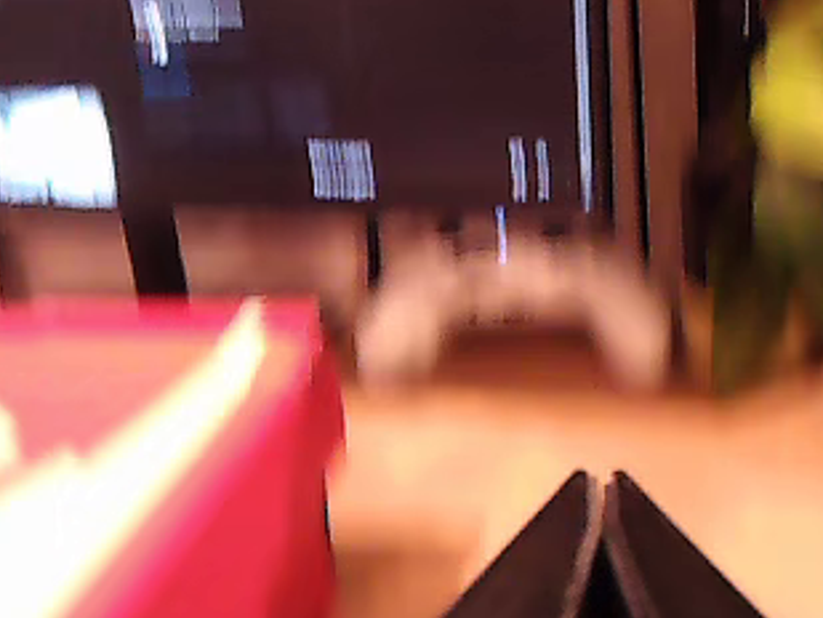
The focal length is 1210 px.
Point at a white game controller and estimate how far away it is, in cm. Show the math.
Location: (531, 283)
Edges: (366, 308), (667, 314)
Apparent size = sqrt((667 - 366)**2 + (314 - 308)**2) = 301 px
Actual size ~ 15.0 cm
Depth = focal length * actual size / apparent size = 1210 * 15.0 / 301 = 60.3 cm
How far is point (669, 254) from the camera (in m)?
0.593
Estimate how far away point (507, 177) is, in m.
0.476
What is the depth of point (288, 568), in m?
0.378
